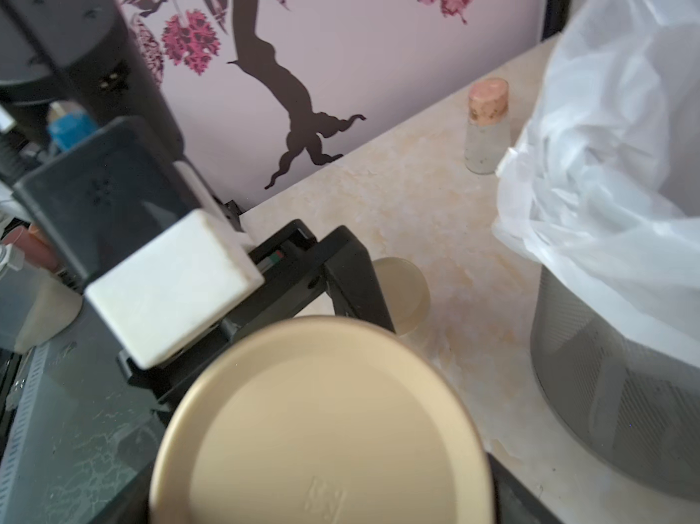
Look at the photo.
The straight-line distance between the gripper tips and the matt beige lid seen at (320, 488) is 1.7 cm.
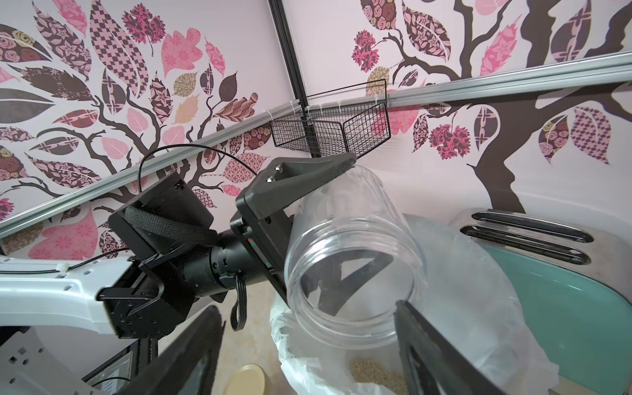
The straight-line distance between the gripper tips and the beige lid seen at (249, 380) is 39.8 cm.
